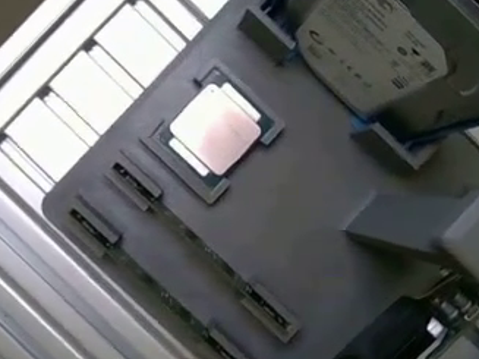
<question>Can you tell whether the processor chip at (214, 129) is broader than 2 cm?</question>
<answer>yes</answer>
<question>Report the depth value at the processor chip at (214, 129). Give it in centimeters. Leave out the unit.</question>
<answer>33.0</answer>
